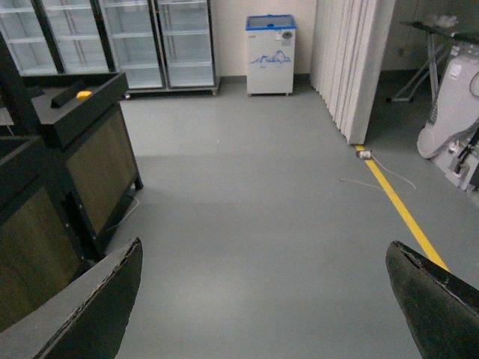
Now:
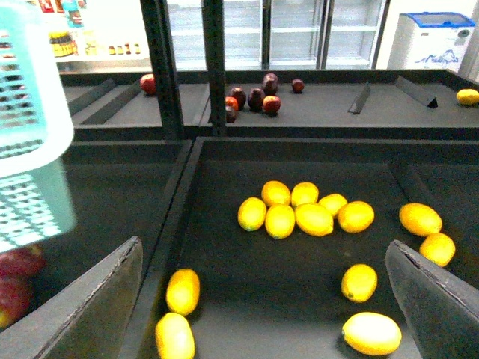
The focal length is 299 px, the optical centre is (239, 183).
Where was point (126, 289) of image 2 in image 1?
on the gripper
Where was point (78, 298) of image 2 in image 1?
on the gripper
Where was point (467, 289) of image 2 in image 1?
on the gripper
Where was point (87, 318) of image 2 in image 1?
on the gripper
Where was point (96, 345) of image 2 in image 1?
on the gripper
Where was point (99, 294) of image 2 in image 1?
on the gripper
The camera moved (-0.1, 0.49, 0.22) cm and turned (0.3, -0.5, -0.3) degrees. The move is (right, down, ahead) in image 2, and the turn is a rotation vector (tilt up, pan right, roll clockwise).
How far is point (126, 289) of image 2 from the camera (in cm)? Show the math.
Match in image 1: it moves with the camera, so can't triangulate
Depth: about 8.7 cm
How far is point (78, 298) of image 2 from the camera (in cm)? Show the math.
Match in image 1: it moves with the camera, so can't triangulate
Depth: about 7.0 cm
